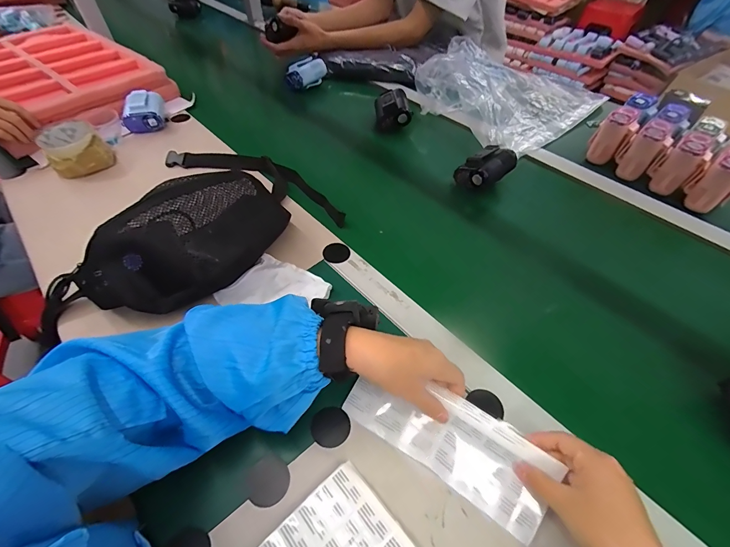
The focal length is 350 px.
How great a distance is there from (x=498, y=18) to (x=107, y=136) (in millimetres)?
1123

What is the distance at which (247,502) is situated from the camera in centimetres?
30.4

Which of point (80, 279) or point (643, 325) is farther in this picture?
point (643, 325)

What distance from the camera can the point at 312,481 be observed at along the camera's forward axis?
31.3 cm

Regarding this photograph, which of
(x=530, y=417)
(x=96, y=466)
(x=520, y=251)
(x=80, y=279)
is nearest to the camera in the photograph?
(x=96, y=466)

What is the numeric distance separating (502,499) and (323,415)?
0.176 metres

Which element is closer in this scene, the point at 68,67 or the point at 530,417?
the point at 530,417

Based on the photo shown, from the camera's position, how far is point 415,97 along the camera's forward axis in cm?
76.3

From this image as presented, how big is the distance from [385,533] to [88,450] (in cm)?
22.1

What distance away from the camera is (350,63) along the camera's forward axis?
877 mm

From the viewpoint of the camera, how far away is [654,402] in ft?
1.451

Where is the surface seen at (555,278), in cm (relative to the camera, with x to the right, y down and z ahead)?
(29.3, 0.7, 53.7)

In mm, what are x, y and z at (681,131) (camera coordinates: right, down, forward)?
(555, -249, 613)

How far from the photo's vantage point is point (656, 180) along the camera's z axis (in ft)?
1.943

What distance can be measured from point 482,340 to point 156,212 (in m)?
0.499

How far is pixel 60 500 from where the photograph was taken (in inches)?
7.59

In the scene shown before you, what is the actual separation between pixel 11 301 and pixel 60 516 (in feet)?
3.018

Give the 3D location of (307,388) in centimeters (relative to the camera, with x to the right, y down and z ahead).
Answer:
(-5.1, 10.1, 30.6)

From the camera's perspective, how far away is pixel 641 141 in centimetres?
57.6

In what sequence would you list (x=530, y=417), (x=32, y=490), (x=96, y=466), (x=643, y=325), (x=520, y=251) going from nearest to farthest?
1. (x=32, y=490)
2. (x=96, y=466)
3. (x=530, y=417)
4. (x=643, y=325)
5. (x=520, y=251)

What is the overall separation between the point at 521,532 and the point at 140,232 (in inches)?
18.58

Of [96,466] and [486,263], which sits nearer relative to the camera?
[96,466]

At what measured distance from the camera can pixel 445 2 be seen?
2.984 feet
